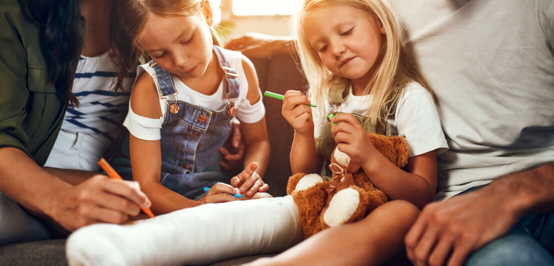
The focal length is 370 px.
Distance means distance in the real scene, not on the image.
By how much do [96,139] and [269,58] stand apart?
69 centimetres

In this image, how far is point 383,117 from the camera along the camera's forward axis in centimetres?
92

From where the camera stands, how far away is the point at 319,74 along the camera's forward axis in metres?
1.14

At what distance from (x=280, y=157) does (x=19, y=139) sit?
2.61 ft

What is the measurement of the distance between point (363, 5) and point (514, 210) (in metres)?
0.61

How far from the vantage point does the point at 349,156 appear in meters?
0.80

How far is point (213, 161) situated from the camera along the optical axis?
126 cm

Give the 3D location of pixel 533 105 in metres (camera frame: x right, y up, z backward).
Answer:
(0.55, 0.06, -0.80)

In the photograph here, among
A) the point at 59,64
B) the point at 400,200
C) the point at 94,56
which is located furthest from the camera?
the point at 94,56

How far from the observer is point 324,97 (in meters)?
1.13

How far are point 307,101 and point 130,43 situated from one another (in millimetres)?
534

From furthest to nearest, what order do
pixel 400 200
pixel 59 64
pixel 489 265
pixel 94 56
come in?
1. pixel 94 56
2. pixel 59 64
3. pixel 400 200
4. pixel 489 265

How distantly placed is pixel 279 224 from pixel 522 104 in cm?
58

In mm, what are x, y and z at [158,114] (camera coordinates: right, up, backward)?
(-347, 54, -1095)

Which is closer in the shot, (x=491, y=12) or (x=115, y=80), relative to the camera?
(x=491, y=12)

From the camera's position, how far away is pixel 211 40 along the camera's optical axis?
1.10 metres

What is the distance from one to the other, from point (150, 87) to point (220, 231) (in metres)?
0.57

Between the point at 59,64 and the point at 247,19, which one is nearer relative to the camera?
the point at 59,64

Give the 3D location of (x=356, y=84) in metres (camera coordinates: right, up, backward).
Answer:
(0.22, 0.14, -1.06)

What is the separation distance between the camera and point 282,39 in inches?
57.7

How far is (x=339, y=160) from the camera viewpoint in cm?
83

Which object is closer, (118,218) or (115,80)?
(118,218)

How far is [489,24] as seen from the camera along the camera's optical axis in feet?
2.73
